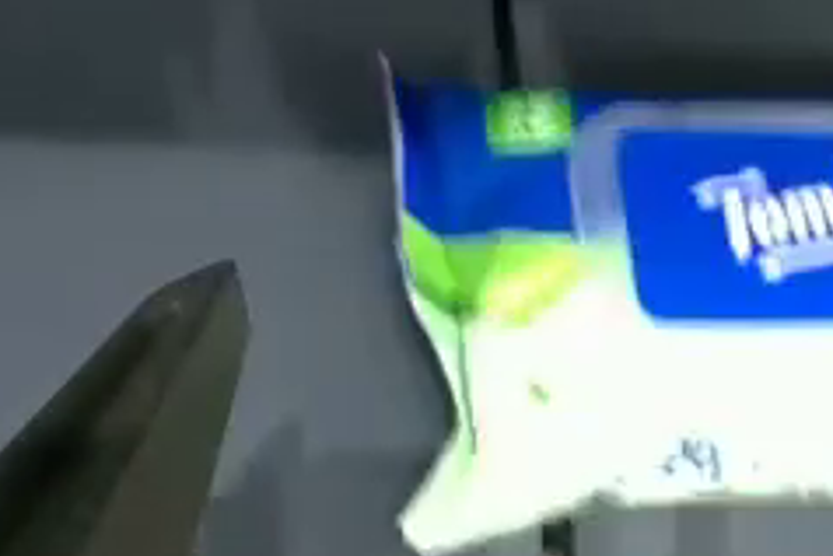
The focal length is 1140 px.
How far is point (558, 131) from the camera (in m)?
0.29
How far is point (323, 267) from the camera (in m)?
0.31
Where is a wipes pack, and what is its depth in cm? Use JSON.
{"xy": [757, 295], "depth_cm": 26.2}
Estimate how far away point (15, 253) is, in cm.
29.1
